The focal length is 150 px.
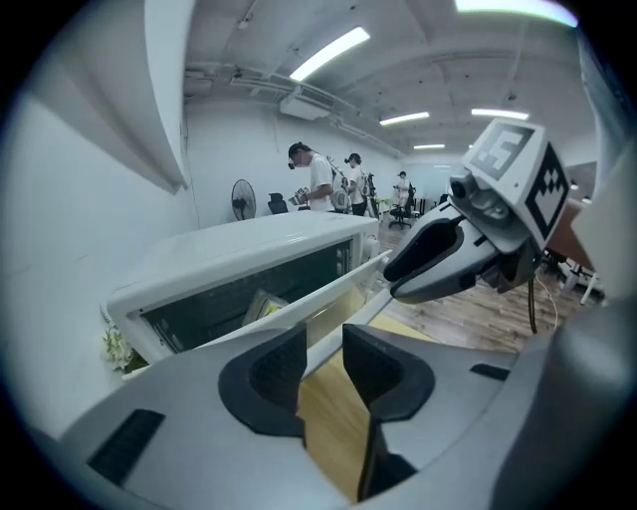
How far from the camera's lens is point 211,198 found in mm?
2119

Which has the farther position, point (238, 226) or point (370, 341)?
point (238, 226)

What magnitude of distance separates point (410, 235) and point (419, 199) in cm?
630.7

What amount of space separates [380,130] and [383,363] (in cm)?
568.4

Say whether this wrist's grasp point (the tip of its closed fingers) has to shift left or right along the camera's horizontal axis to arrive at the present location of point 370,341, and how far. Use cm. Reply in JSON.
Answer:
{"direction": "right", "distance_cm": 2.1}

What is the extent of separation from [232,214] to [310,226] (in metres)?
2.74

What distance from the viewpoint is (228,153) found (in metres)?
2.08

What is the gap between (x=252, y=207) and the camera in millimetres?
2505

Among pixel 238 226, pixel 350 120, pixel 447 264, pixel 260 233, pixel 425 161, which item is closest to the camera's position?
pixel 447 264

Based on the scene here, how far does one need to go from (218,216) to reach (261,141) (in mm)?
1614

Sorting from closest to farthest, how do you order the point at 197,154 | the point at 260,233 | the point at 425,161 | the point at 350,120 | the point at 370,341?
1. the point at 370,341
2. the point at 260,233
3. the point at 197,154
4. the point at 350,120
5. the point at 425,161

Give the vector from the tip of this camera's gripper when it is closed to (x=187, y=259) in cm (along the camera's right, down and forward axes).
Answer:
(-16.1, -4.6, 2.8)

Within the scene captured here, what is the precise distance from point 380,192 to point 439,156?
108.15 inches

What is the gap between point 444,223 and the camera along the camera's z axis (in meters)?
0.13

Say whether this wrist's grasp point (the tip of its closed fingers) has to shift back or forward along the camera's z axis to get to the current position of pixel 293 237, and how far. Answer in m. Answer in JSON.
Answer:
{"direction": "forward", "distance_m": 0.081}

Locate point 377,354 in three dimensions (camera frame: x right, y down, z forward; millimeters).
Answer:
(31, 56, 71)

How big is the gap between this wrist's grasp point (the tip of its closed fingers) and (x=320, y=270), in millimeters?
268

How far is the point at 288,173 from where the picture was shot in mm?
2840

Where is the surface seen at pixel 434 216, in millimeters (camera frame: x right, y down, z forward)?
(129, -41, 145)

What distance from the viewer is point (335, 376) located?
251 mm

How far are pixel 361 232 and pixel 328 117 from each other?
3.94 m

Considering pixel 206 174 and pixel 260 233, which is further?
pixel 206 174

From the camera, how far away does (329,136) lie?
10.466 feet

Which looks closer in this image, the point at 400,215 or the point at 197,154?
the point at 197,154

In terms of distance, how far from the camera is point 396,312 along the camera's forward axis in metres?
1.28

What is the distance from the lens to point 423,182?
4.77m

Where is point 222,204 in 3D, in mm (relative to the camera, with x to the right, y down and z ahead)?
(-1710, -834, 2259)
